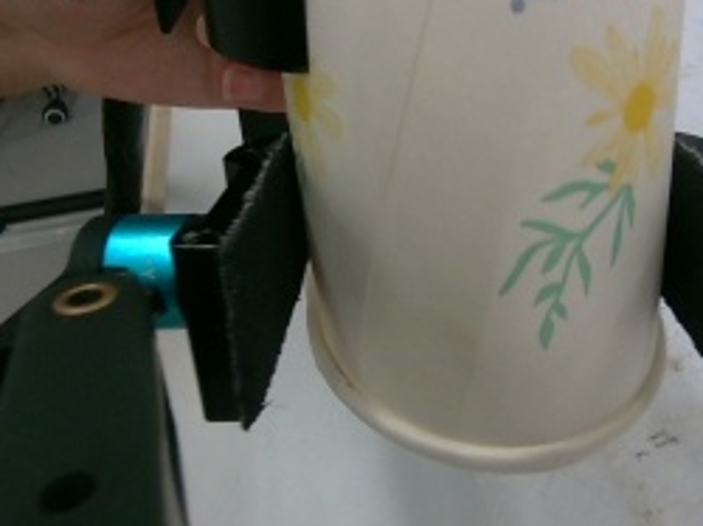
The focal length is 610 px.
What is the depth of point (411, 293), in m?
0.09
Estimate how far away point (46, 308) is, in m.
0.07
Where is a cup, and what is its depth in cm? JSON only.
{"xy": [479, 156], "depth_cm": 7.6}
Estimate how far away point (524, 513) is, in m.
0.18
